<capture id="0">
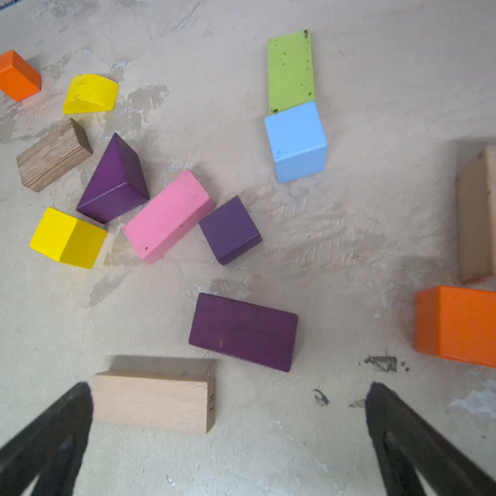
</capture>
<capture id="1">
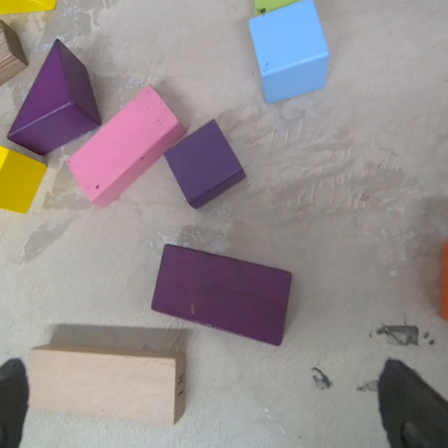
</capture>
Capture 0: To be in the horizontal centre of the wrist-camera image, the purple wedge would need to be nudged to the right.
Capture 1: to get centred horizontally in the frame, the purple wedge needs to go right.
